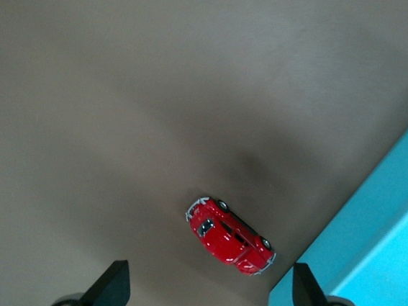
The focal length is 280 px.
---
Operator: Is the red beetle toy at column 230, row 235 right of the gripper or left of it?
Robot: Right
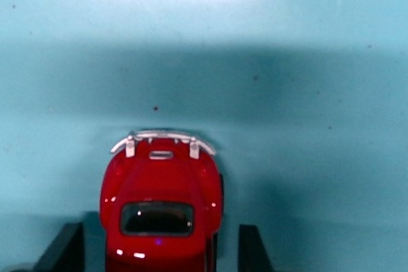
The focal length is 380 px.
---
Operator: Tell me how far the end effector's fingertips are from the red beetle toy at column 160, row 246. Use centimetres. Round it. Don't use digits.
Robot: Four centimetres
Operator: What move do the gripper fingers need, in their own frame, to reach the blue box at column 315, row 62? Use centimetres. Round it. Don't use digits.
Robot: Right by six centimetres, then up by eight centimetres, then back by one centimetre
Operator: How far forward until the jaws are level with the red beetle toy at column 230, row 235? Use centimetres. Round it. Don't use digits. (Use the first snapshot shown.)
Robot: Thirteen centimetres
